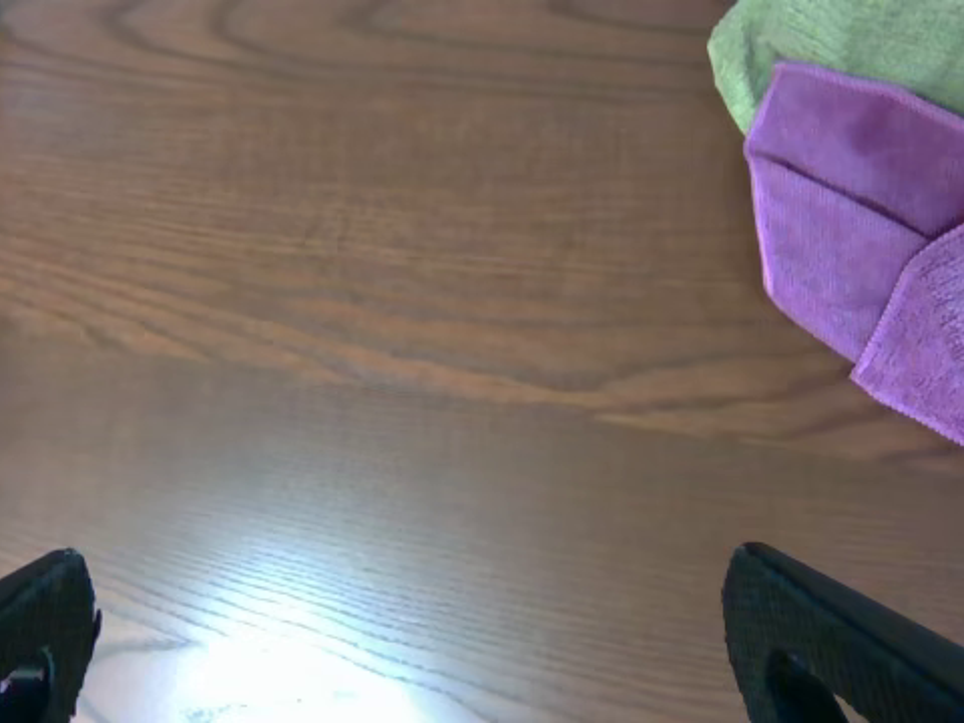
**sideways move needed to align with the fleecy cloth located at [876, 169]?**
Right by 246 mm.

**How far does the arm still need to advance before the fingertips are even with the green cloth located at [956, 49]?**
Roughly 271 mm.

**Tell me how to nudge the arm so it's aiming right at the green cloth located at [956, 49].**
Right by 265 mm and up by 77 mm.

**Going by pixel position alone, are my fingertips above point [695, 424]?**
No.

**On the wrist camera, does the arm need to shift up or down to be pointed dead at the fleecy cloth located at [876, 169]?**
Up.

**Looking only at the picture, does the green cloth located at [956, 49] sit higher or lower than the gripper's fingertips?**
Higher.

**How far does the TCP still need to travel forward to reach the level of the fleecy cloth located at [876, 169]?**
Roughly 273 mm.

